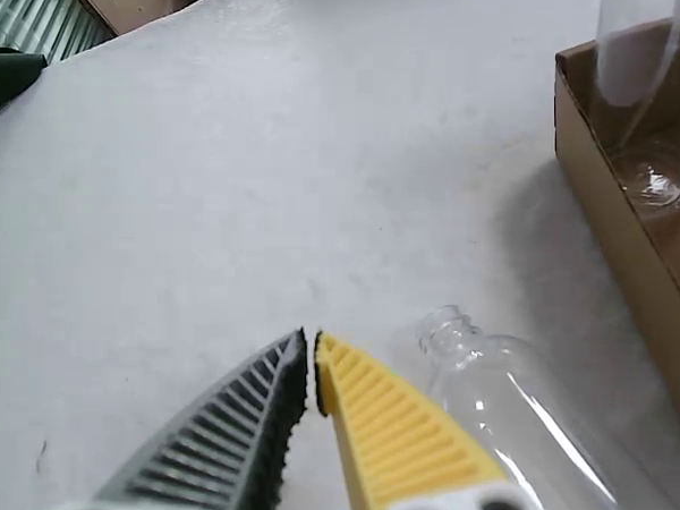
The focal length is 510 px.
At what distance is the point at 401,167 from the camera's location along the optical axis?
255mm

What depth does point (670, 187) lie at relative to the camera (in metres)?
0.200

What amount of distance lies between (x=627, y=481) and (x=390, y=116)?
198mm

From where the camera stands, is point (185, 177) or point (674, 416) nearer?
point (674, 416)

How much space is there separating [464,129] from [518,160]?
3.5cm

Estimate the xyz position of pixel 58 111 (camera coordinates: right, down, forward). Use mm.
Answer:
(-234, -119, 424)

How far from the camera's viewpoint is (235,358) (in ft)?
0.742

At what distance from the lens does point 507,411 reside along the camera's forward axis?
0.583 feet

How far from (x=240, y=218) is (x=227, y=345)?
0.246 ft

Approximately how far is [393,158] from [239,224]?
0.089 m

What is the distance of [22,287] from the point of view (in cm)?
30.8

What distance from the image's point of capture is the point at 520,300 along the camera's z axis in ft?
0.640

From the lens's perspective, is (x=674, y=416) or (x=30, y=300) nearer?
(x=674, y=416)

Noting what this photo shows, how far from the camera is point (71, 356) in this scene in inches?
10.30

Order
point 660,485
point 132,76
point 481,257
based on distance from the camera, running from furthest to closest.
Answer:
point 132,76 > point 481,257 > point 660,485

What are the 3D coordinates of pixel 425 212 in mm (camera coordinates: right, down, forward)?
(39, -19, 234)

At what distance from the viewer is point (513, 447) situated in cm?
17.1
